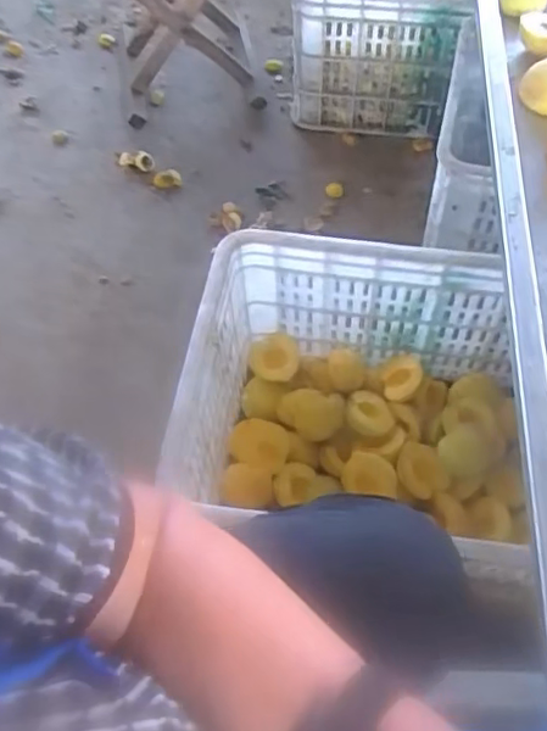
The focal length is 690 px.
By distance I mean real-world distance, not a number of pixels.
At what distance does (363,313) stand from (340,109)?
585 millimetres

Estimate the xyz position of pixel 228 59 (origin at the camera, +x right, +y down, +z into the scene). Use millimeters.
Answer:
(-90, -621, 1379)

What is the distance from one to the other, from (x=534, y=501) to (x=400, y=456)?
0.442 metres

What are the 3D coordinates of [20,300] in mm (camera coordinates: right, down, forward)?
(-424, -110, 1165)

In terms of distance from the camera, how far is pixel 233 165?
1286 millimetres

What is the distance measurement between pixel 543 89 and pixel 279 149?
0.680 metres

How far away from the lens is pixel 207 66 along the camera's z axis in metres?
1.367

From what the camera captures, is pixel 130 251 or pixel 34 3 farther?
pixel 34 3

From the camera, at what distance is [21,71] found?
1.491 m

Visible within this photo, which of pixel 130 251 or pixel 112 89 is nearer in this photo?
pixel 130 251

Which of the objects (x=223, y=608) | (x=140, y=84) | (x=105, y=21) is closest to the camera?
(x=223, y=608)

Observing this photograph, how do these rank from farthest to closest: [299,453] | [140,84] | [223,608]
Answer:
[140,84] > [299,453] > [223,608]

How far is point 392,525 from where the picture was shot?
0.494 metres

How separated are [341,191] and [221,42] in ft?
1.536

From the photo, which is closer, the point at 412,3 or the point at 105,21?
the point at 412,3

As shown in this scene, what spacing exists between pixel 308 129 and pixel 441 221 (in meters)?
0.484

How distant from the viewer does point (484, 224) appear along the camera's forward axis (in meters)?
0.961

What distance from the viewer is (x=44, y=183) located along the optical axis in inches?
51.81

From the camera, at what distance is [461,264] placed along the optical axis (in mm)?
806

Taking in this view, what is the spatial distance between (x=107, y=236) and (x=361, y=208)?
0.456 metres

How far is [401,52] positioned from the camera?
3.924ft

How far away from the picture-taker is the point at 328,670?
311mm

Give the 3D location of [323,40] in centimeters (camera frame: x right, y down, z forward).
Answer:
(8.8, -56.9, 118.7)
